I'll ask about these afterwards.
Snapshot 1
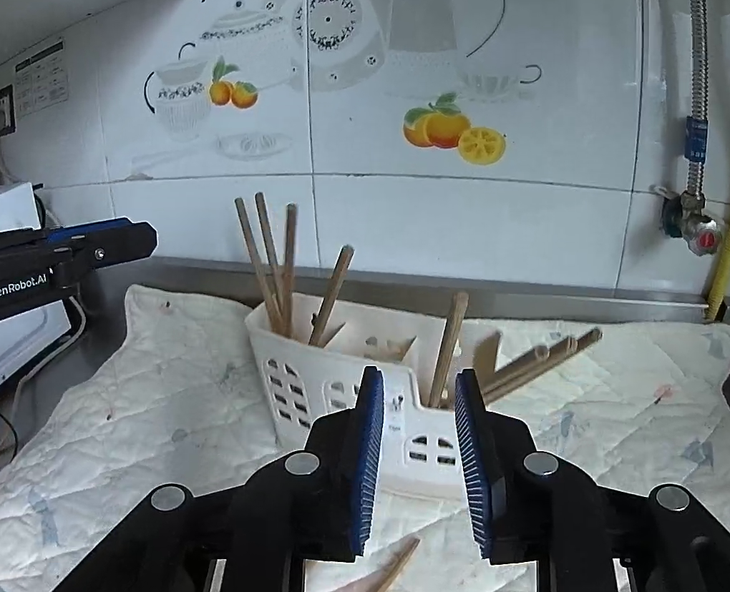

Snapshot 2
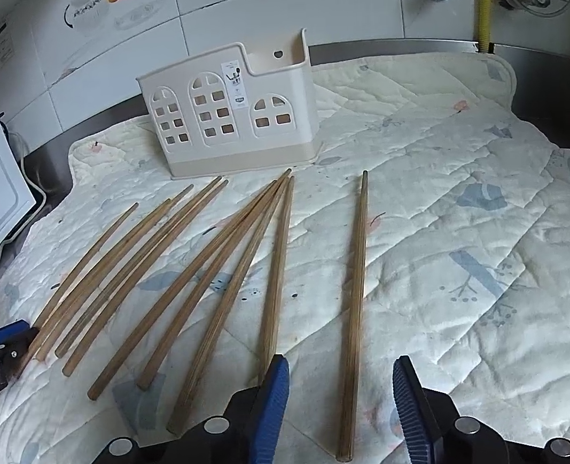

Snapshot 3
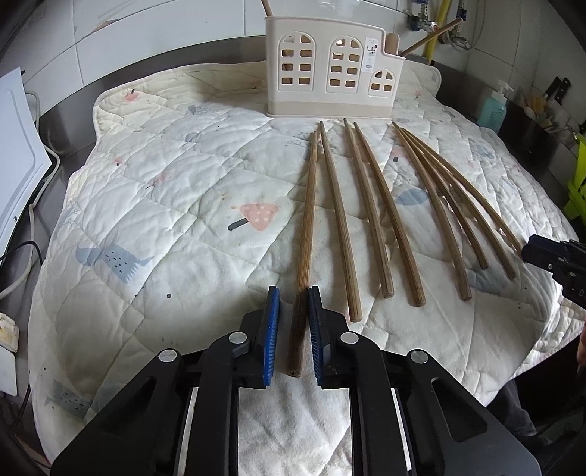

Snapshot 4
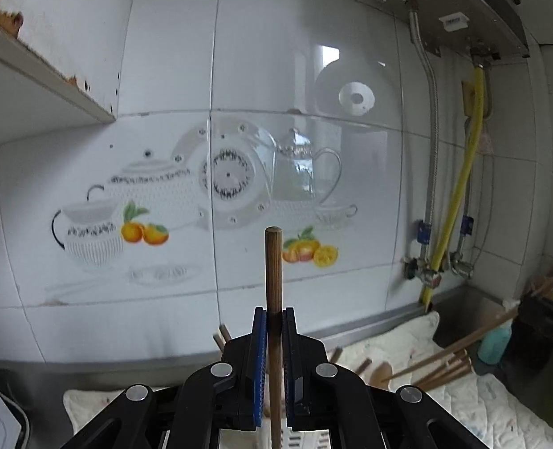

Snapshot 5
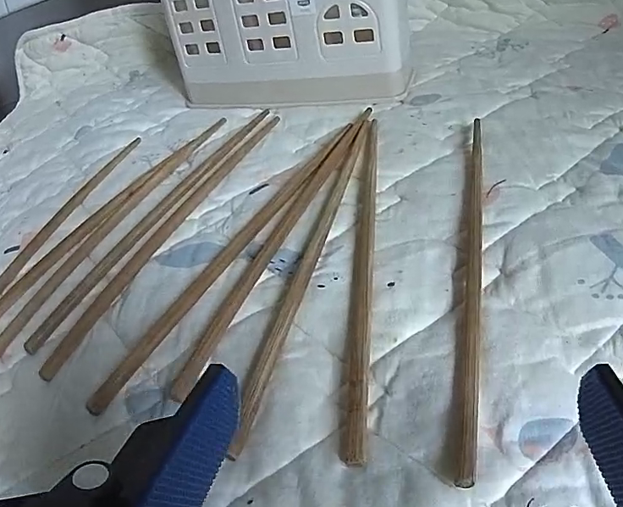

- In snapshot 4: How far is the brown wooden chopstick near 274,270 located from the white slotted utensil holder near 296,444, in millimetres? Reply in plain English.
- About 293 millimeters, straight-line.
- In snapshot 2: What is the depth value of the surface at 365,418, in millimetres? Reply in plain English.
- I'd say 120 millimeters.
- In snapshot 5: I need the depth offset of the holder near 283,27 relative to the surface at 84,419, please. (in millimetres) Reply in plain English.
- The holder near 283,27 sits 143 millimeters further back.
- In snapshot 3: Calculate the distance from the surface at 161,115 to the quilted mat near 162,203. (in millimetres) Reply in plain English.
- My estimate is 244 millimeters.
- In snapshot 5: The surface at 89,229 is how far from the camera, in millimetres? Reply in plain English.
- It's roughly 316 millimeters from the lens.
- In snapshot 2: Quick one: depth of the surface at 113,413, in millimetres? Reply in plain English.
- It's 151 millimeters away.
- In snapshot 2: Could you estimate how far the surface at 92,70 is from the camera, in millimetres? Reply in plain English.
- Depth: 484 millimeters.
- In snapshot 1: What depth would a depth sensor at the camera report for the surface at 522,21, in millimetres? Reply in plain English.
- It's about 327 millimeters away.
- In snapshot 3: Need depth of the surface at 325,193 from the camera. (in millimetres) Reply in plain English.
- Roughly 180 millimeters from the viewpoint.
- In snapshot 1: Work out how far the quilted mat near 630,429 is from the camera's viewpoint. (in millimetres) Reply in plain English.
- 373 millimeters.
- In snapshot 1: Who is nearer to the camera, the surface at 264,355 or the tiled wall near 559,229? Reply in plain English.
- The surface at 264,355 is nearer.
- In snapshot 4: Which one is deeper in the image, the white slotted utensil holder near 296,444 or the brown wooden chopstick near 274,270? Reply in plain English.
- It's the white slotted utensil holder.
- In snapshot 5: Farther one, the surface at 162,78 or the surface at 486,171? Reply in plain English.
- The surface at 162,78 is farther.
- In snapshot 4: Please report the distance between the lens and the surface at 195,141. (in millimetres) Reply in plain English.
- Around 331 millimeters.
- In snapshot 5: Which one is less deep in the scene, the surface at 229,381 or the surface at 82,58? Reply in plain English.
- It looks like the surface at 229,381 is nearer.
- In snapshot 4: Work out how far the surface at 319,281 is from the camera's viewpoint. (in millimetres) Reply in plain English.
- The surface at 319,281 sits about 442 millimeters away.
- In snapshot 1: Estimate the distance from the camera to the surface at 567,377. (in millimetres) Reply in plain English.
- Its depth is about 428 millimeters.
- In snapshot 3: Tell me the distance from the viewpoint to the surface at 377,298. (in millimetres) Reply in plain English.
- Estimated at 126 millimeters.
